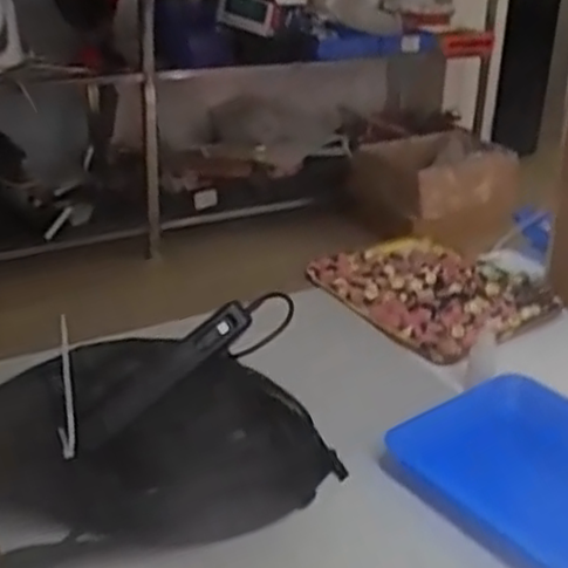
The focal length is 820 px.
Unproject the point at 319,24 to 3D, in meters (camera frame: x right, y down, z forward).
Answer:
(0.119, -0.887, 2.767)

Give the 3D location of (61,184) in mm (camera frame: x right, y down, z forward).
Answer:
(-656, -295, 2465)

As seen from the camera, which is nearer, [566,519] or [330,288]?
[566,519]

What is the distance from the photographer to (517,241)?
1.040m

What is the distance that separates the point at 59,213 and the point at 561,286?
72.43 inches

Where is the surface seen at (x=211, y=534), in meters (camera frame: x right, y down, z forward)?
(-0.049, 0.171, 0.578)

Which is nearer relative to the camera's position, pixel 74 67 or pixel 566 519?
pixel 566 519

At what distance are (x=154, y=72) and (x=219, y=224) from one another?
582 millimetres

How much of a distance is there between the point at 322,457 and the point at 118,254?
206.3cm

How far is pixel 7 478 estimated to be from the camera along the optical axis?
1.916ft

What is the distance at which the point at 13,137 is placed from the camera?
8.541 ft

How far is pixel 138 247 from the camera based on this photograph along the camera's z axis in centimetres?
262.8

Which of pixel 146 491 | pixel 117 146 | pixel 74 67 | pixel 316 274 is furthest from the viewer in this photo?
pixel 117 146

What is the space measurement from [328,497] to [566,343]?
1.135 feet

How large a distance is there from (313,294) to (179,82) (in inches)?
68.02

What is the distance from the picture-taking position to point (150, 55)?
234.9 centimetres

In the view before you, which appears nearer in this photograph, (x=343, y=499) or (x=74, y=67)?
(x=343, y=499)

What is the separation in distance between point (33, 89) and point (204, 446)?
75.50 inches

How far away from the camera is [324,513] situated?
60.8 cm

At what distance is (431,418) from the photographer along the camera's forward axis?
2.230 ft

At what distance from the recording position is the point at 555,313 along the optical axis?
34.09 inches

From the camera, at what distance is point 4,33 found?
2.199 meters

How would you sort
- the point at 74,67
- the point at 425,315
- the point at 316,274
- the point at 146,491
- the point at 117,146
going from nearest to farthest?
1. the point at 146,491
2. the point at 425,315
3. the point at 316,274
4. the point at 74,67
5. the point at 117,146
